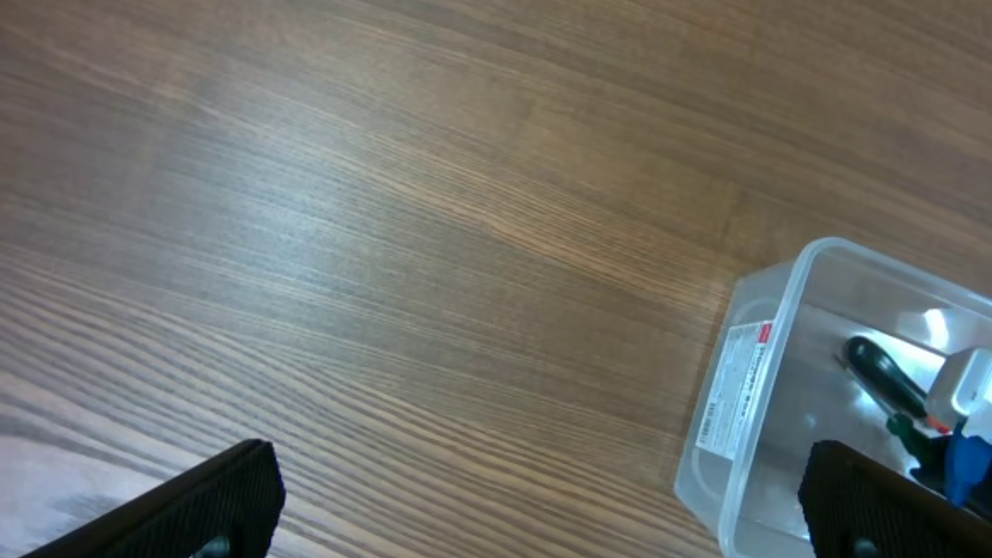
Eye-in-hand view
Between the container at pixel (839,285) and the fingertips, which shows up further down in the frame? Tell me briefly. In the frame, the fingertips appear further down.
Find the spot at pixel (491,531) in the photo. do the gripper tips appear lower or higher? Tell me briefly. In the photo, the gripper tips appear higher than the spot at pixel (491,531).
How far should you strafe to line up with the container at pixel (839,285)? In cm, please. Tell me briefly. From here, 21.1 centimetres right.
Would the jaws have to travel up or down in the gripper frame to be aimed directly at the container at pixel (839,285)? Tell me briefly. It's down in the gripper's frame.
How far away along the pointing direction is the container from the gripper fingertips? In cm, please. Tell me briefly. 28.3 centimetres ahead.
